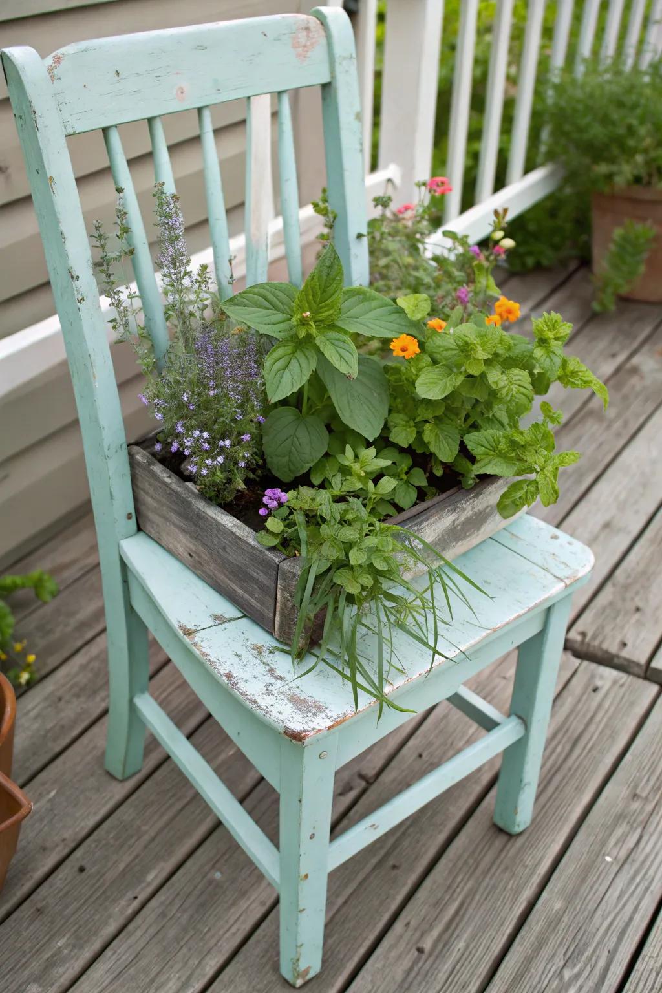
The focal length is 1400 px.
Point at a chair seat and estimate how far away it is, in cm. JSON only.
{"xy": [322, 694], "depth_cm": 165.6}
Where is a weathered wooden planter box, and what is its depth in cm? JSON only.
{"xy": [269, 567], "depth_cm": 165.4}
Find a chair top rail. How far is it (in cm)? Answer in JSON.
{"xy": [185, 68], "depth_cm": 174.2}
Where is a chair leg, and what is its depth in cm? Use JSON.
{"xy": [304, 855], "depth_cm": 173.1}
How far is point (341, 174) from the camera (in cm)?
193.0
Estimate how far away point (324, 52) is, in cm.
186.5
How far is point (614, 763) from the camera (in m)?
2.226
